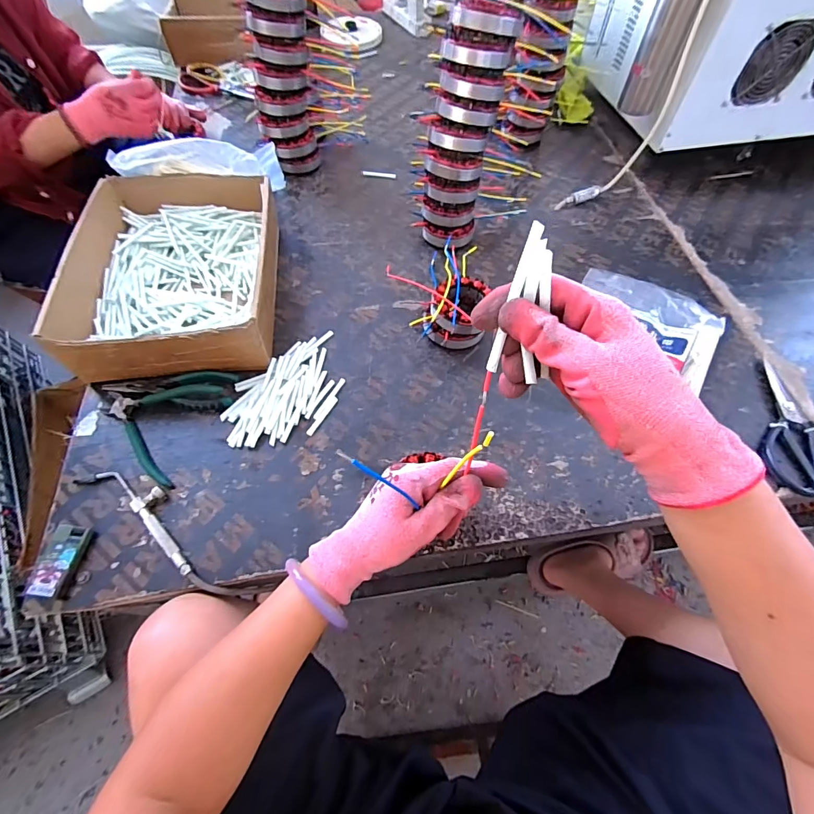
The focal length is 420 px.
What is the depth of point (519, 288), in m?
0.237
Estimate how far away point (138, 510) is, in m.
0.445
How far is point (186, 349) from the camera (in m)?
0.546
